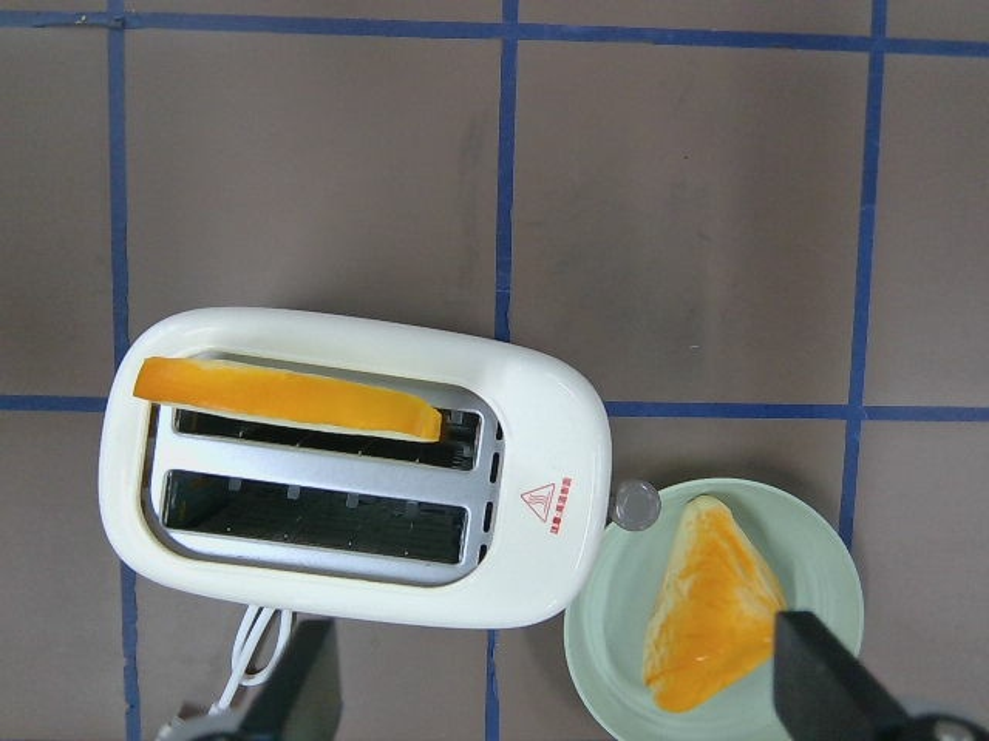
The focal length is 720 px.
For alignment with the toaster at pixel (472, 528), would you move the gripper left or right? Left.
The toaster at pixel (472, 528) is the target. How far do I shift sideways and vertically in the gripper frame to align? 2.4 cm to the left and 3.0 cm down.
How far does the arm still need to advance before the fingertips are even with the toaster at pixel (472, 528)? 15.5 cm.
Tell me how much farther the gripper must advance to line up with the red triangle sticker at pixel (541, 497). 15.2 cm.
